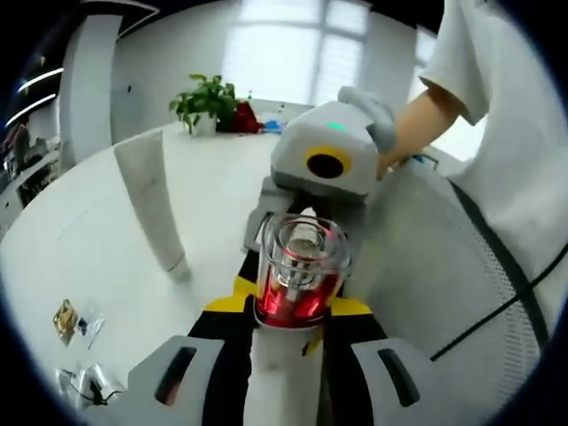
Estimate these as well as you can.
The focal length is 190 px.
How far does the bottle at pixel (300, 266) lie from the point of view of this shot? Measure in mm. 81 mm
The spot at (220, 104) from the bottle at pixel (300, 266), distance? Measure in mm. 972 mm
Of the plant at pixel (209, 100) and the spot at (245, 80), which lies nearer to the camera? The plant at pixel (209, 100)
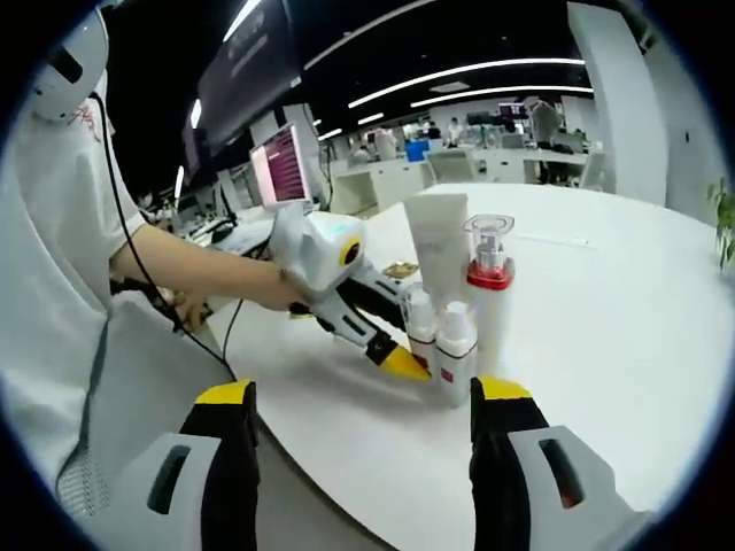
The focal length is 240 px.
How far does the spot at (512, 198) lie from the point of view of this shot? Measure in mm. 729 mm
The spot at (261, 114) from the spot at (446, 288), distance? Measure in mm. 632 mm
Of the spot at (446, 288) and the spot at (261, 114), which lies nearer to the camera? The spot at (446, 288)
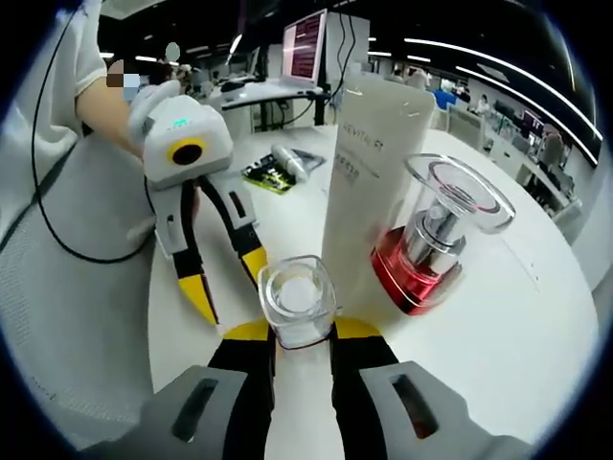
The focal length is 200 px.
How far does the spot at (200, 112) lie from the point of view of this shot? Measure in mm. 110 mm
The spot at (194, 113) from the white tube at pixel (369, 172), distance? Measure in mm. 120 mm
Of the red-collared bottle at pixel (436, 240) and the spot at (133, 235), which lies nearer to the camera? The red-collared bottle at pixel (436, 240)
